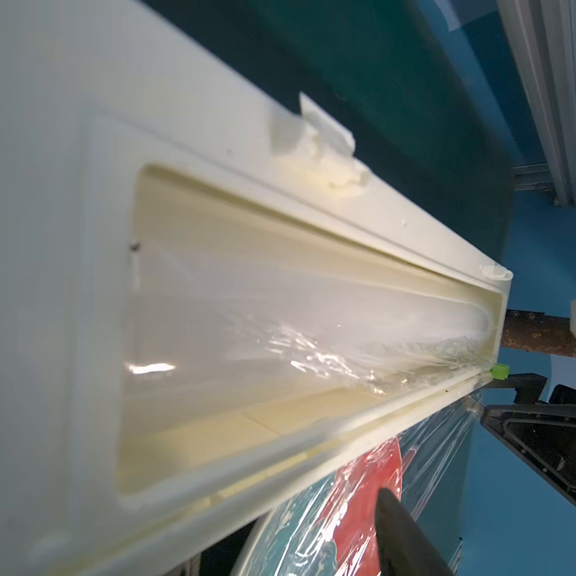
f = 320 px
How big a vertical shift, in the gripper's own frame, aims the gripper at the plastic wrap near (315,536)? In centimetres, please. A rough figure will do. 15 down
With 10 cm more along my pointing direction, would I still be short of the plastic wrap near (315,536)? no
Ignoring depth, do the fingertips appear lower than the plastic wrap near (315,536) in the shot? no
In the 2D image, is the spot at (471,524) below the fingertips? yes
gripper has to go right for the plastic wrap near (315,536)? yes
